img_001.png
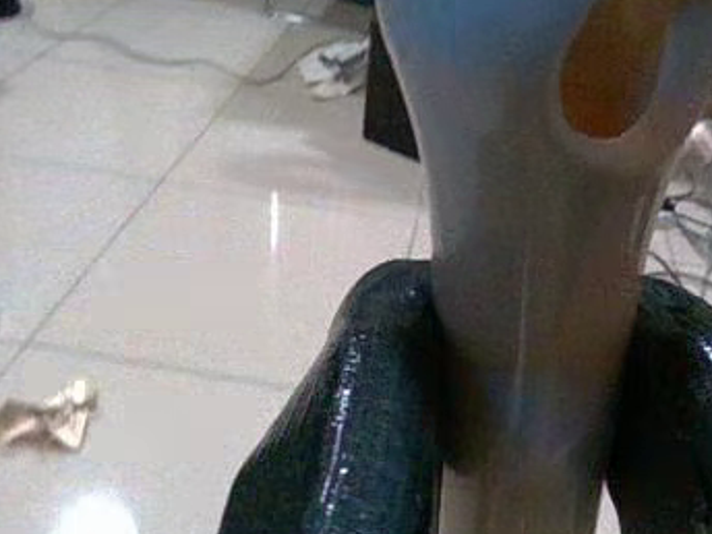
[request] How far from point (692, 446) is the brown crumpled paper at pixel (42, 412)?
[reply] 119.8 cm.
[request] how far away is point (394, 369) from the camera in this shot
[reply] 7.3 cm.
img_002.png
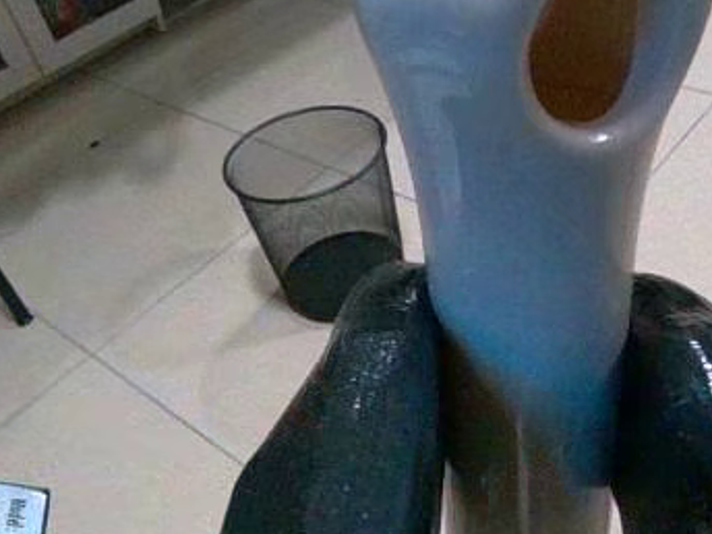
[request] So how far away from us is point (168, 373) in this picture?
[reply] 125.3 cm.
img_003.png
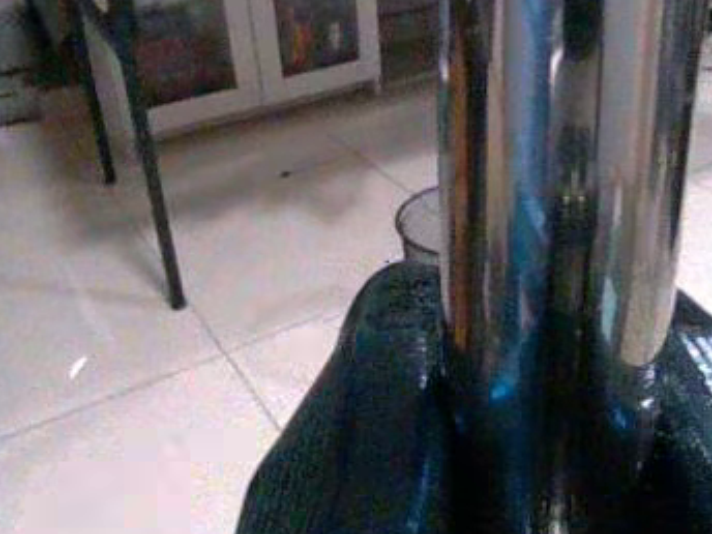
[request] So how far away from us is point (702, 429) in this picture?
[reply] 6.3 cm.
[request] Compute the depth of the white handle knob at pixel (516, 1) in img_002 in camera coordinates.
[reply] 5.9 cm.
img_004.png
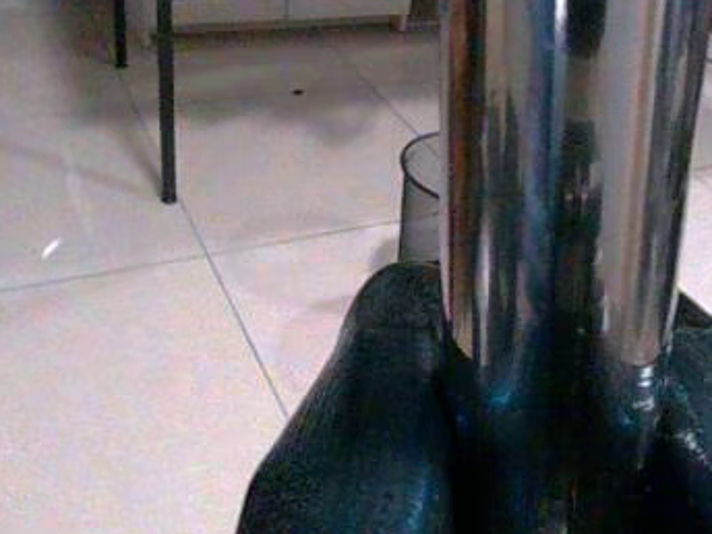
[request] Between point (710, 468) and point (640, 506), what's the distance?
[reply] 0.8 cm.
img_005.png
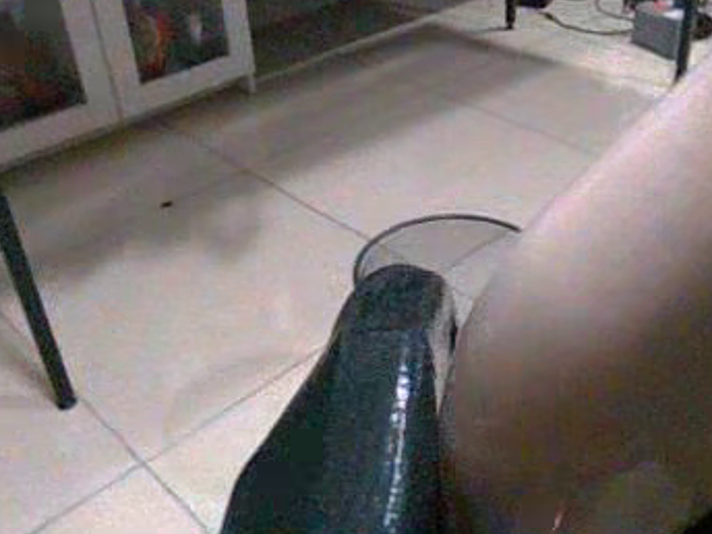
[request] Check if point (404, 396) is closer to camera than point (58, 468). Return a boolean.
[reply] True
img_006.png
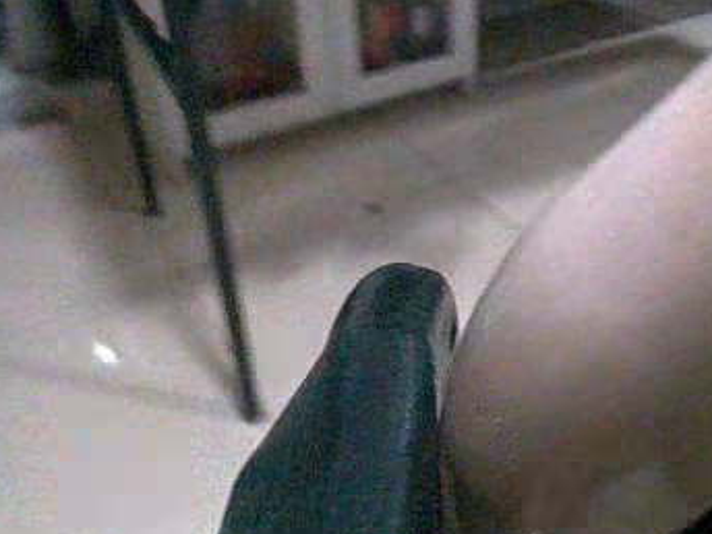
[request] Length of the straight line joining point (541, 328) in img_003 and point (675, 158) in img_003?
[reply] 1.6 cm.
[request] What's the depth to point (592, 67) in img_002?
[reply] 6.5 cm.
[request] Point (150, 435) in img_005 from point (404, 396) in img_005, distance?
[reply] 111.9 cm.
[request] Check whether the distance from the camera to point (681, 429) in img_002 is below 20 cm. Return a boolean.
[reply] True
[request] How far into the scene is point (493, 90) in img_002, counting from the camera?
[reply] 6.2 cm.
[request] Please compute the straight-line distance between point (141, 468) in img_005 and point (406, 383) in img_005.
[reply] 108.2 cm.
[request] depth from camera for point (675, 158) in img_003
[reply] 5.8 cm.
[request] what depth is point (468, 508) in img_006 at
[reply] 6.7 cm.
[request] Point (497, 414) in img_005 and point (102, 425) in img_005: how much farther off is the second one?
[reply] 109.5 cm.
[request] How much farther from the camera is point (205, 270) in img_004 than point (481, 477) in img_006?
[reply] 127.0 cm.
